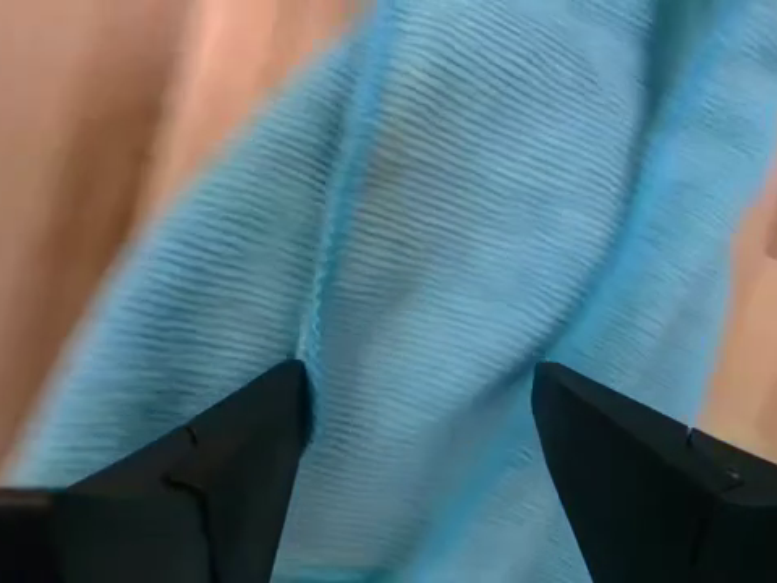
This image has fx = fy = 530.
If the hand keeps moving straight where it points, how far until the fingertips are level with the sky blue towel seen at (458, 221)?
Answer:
1.7 centimeters from the fingertips.
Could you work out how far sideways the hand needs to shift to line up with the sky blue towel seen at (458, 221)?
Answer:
Around 0.7 centimeters to the right.
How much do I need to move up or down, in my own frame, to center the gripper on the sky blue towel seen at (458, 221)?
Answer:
That's 3.2 centimeters up, gripper frame.
